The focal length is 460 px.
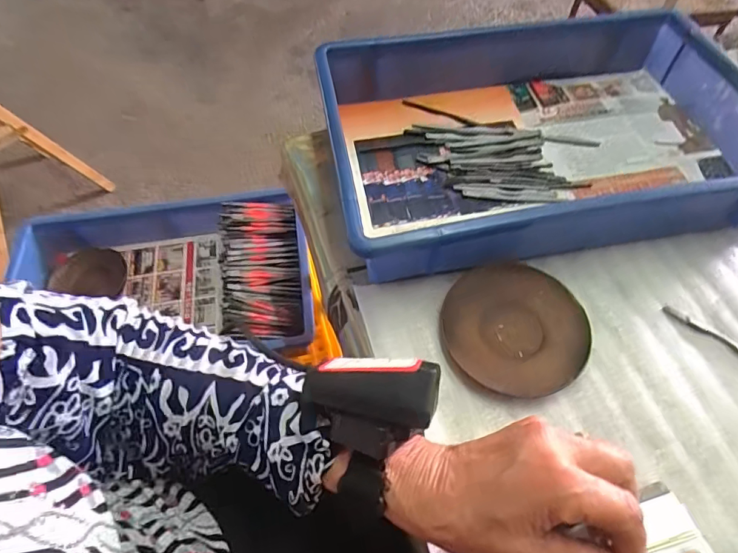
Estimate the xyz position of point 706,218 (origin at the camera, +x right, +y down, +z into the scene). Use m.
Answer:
(0.303, -0.052, 0.396)

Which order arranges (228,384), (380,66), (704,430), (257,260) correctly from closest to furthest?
(228,384), (704,430), (380,66), (257,260)

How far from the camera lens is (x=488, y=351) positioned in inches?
14.19

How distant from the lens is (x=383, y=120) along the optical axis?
1.715 ft

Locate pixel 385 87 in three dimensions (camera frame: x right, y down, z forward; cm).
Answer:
(2.0, -22.0, 53.0)

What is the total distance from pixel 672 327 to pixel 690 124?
276mm

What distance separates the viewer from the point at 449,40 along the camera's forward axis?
47.6 cm

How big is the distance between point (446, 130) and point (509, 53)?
0.369ft

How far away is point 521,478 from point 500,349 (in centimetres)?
15.9

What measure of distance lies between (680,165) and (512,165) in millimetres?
181

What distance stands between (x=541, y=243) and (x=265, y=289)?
1.361 ft

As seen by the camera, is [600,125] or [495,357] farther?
[600,125]

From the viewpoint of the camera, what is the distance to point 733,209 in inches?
15.40

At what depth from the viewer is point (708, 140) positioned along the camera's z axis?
0.486 m

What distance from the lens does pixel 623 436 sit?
323 mm

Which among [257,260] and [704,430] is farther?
[257,260]

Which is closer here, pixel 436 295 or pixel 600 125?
pixel 436 295

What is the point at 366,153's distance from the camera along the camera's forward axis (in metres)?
0.498

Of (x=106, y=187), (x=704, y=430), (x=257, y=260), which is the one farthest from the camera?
(x=106, y=187)

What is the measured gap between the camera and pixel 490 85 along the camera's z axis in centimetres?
54.5

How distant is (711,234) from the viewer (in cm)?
41.8

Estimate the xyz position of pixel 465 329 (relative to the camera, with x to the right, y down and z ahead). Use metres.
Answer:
(0.079, 0.043, 0.370)

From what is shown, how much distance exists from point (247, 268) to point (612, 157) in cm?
50.1
